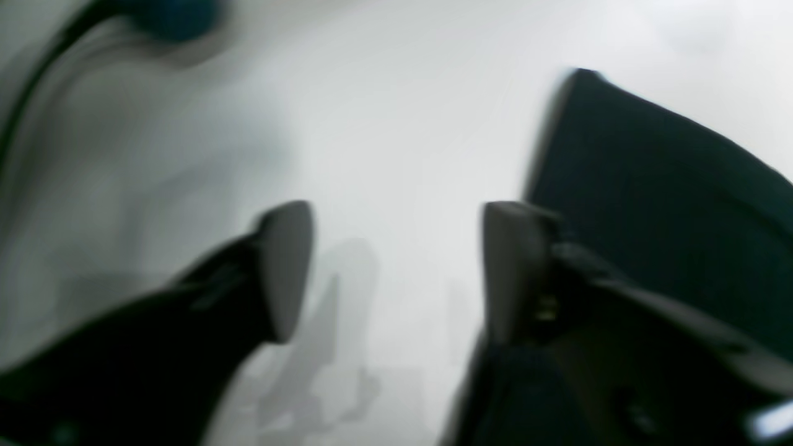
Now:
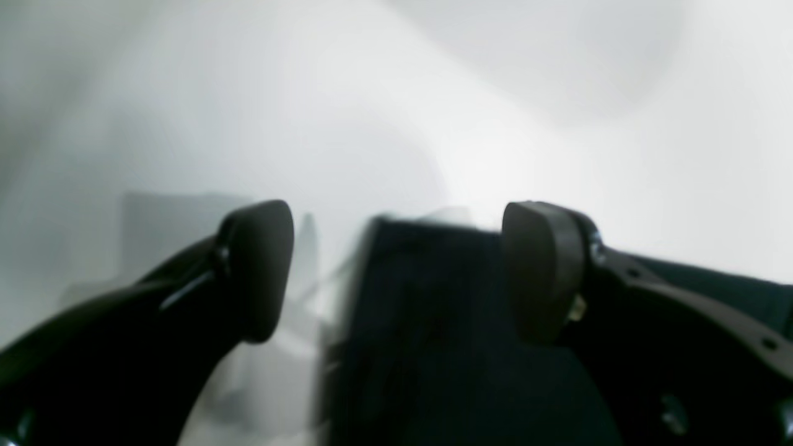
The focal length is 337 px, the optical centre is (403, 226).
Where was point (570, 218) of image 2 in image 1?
on the gripper
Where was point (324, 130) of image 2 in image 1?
[531, 21]
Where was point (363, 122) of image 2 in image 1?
[555, 23]
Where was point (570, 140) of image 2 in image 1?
[675, 65]
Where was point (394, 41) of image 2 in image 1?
out of view
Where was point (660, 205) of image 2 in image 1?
[730, 118]
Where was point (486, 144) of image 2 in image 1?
[625, 54]
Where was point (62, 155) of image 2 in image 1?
out of view
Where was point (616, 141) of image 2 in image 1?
[703, 72]
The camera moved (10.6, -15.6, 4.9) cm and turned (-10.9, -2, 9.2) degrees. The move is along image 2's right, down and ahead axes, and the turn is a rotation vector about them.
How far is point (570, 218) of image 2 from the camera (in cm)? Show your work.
In image 1: it moves with the camera, so can't triangulate
Depth by eye ≈ 7.5 cm
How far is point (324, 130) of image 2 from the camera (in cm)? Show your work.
In image 1: (531, 21)
Lens distortion: small
Without the rotation = (531, 21) rotated by (10.9, 2, -9.2) degrees = (520, -107)
Disparity in y = -107 - 130 = -237 px
Pixels from centre = -107 - 226 = -333 px
Depth = (focal length × move down - pixels from centre × move ahead) / disparity = (337 × (-15.6) - (-333) × 4.9) / (-237) = (-5257.2 - (-1631.7)) / (-237) = -3625.5 / (-237) = 15.3 cm
